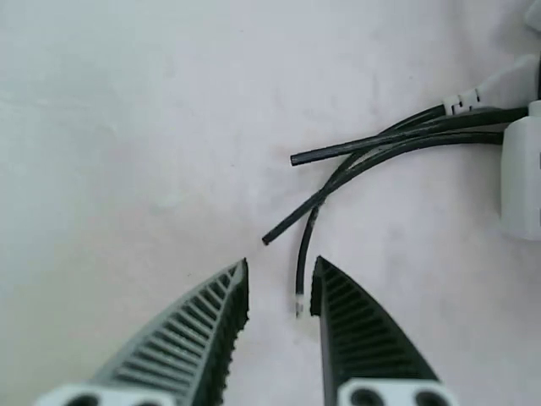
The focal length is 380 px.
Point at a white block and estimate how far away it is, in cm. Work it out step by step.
Pixel: (521, 178)
Edges: (520, 119), (520, 238)
Span in pixels = 238 - 119 = 119 px
True span ~ 4.7 cm
Distance = focal length * true span / span in pixels = 380 * 4.7 / 119 = 15.0 cm
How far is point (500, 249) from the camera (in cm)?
16.1
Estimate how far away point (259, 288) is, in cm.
17.4
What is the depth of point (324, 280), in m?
0.120
